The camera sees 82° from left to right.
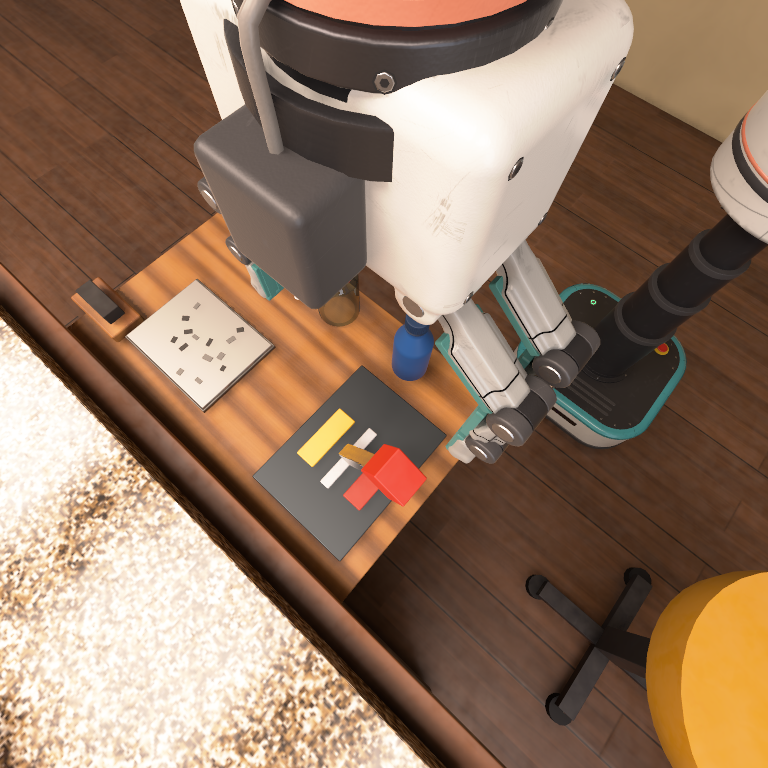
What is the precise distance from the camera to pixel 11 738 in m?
0.425

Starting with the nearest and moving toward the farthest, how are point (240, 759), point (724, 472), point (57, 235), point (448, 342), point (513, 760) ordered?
point (448, 342) → point (240, 759) → point (513, 760) → point (724, 472) → point (57, 235)

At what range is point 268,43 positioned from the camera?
0.076m

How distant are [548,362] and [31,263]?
220.1 cm

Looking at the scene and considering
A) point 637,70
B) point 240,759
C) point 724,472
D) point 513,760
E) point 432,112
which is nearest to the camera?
point 432,112

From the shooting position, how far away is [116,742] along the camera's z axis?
426 mm

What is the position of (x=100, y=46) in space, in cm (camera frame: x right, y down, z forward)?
(-141.5, -168.5, 221.3)

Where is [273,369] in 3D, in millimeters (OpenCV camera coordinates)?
(-171, -23, 688)

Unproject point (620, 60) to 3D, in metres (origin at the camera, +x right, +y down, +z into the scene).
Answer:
(0.046, -0.062, 0.086)

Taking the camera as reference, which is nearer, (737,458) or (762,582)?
(762,582)

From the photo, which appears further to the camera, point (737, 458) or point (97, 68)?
point (97, 68)

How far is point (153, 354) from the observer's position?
0.679 meters

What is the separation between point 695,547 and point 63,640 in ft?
5.438

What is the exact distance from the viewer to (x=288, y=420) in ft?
2.162

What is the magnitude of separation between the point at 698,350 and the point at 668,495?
587 mm

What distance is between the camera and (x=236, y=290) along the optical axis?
73.8cm

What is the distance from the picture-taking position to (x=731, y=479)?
59.01 inches

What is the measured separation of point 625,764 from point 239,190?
1699 millimetres

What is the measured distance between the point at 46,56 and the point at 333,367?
268.5 centimetres

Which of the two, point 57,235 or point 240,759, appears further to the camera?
point 57,235

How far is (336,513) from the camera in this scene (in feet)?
1.990

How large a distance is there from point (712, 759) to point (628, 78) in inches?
102.80

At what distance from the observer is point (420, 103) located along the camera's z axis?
73mm
